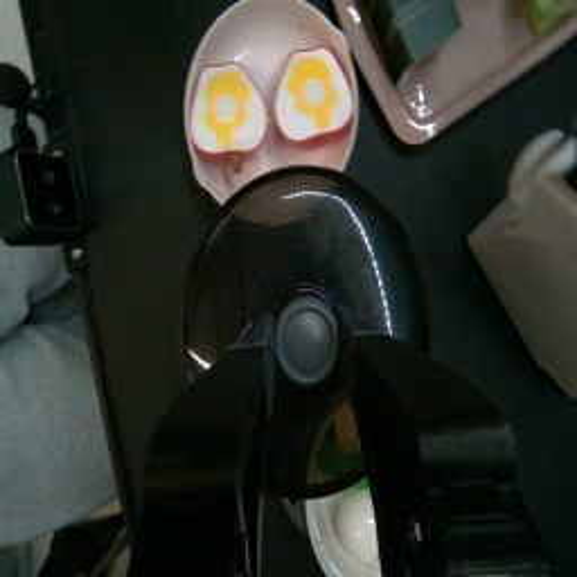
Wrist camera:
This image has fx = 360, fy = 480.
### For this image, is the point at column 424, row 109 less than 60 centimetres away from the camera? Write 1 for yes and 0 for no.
1

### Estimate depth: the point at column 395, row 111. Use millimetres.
260 millimetres.

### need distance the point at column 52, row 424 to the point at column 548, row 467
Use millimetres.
487 millimetres.

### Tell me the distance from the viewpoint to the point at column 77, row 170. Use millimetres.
294 millimetres.

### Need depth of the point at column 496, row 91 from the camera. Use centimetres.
25.9 centimetres.

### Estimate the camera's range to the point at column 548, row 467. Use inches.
10.3 inches.

